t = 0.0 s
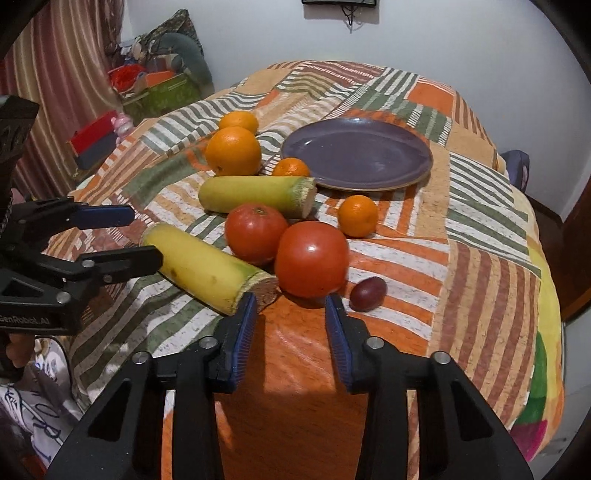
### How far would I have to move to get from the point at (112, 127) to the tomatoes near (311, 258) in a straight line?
approximately 1109 mm

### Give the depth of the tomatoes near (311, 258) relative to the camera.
approximately 128 mm

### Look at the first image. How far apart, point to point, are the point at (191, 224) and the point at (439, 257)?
approximately 221 mm

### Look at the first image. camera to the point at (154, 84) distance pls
approximately 973 mm

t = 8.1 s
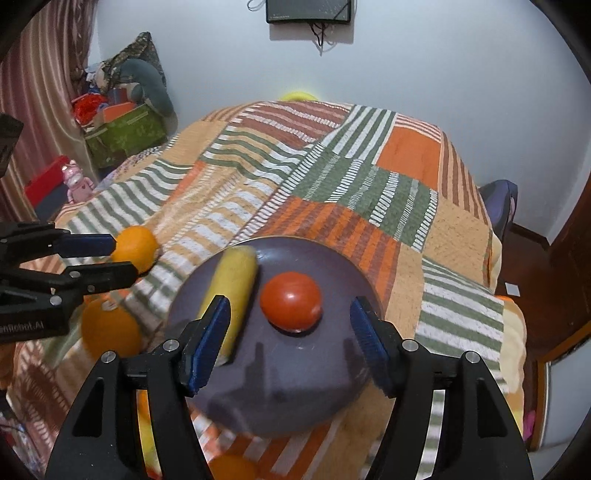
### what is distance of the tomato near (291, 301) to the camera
approximately 166 mm

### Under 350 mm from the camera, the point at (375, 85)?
no

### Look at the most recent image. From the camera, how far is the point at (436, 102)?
approximately 787 mm

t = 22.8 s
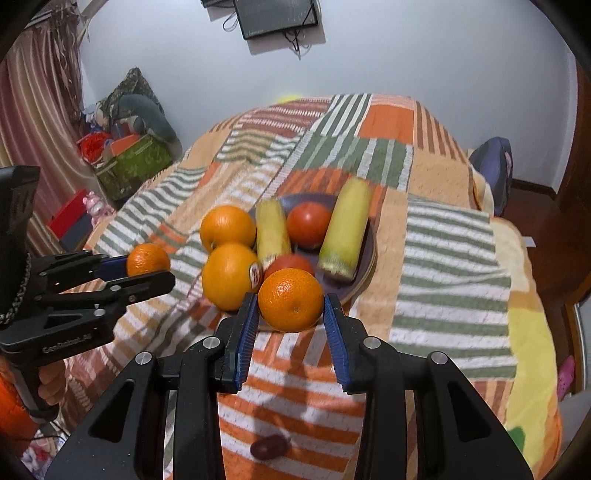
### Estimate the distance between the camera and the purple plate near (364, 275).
approximately 192 mm

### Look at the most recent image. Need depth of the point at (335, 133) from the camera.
approximately 430 mm

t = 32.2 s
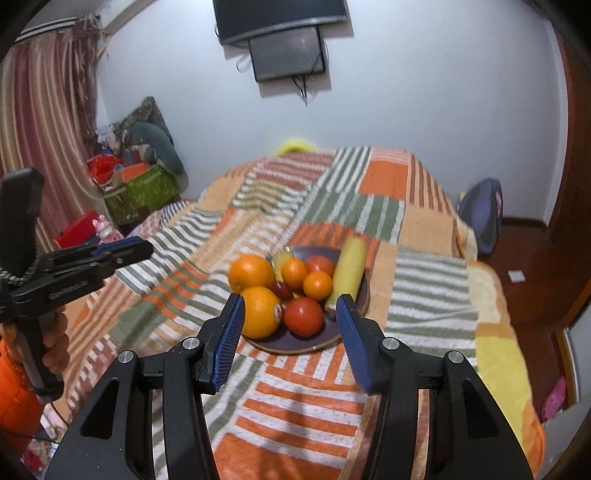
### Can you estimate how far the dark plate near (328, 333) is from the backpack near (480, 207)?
approximately 1279 mm

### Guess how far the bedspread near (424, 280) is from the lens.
approximately 289 mm

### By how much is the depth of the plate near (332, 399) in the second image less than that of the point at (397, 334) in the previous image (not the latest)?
34 mm

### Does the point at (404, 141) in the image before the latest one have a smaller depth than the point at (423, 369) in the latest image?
no

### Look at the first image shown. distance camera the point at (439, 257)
approximately 148 mm

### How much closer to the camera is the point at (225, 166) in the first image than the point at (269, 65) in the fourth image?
710 mm

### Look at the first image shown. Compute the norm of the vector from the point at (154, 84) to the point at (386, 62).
approximately 1379 mm

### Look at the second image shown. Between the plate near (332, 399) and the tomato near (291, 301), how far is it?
approximately 82 mm

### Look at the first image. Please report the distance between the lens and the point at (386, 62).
approximately 864 mm

